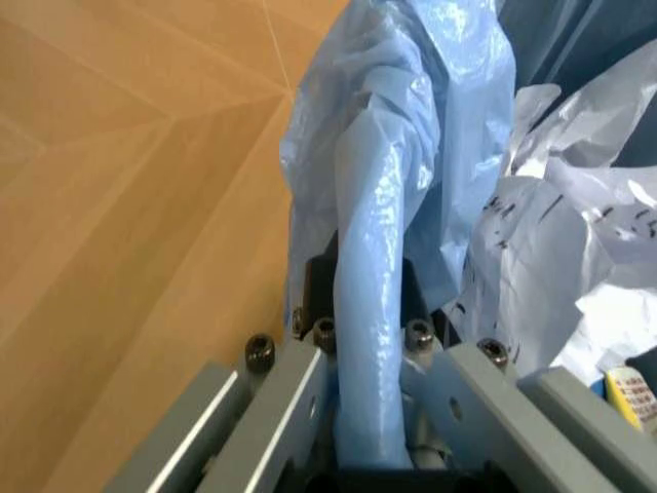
[request] From the spot at (257, 121), how far is the spot at (359, 55) in centimeters?
[reply] 50.3 cm
[request] How far is the spot at (175, 314) from the spot at (220, 126) in centimeters?
[reply] 25.5 cm
[request] From where the camera stands, is the spot at (257, 121) or the spot at (175, 314) closer?
[reply] the spot at (175, 314)
